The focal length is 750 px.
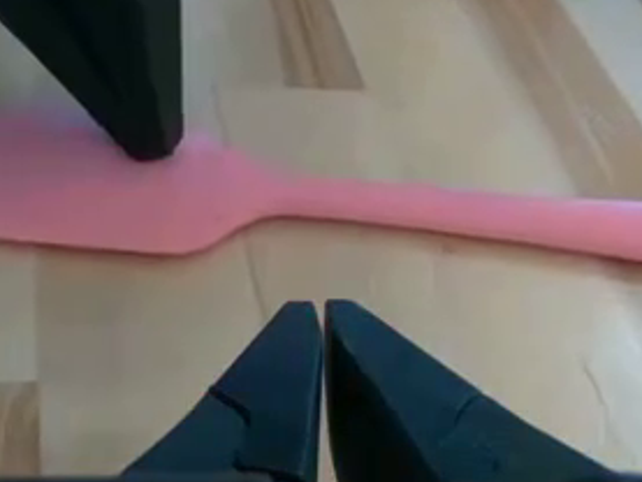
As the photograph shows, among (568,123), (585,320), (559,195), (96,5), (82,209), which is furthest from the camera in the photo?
(568,123)

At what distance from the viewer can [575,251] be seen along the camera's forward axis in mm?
194

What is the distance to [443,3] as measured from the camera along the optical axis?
0.245 m

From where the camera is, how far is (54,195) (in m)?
0.154

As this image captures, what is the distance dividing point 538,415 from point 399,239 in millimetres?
48

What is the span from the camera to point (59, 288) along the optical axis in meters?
0.143

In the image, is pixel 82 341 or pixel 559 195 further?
pixel 559 195

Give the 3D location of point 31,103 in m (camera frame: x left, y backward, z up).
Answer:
(0.067, -0.167, 0.032)

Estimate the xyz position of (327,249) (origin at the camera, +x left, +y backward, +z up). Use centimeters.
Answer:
(-0.1, -16.9, -0.2)

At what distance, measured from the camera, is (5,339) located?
0.133m

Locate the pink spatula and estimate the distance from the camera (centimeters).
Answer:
(297, 202), 17.3 centimeters

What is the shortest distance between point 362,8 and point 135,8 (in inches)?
4.45

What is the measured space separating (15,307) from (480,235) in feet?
0.356

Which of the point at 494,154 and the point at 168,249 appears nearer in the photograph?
the point at 168,249

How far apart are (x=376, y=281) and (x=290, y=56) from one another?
0.073m

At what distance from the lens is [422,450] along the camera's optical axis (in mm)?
65

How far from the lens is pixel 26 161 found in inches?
6.19

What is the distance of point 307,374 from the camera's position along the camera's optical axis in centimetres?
8.0
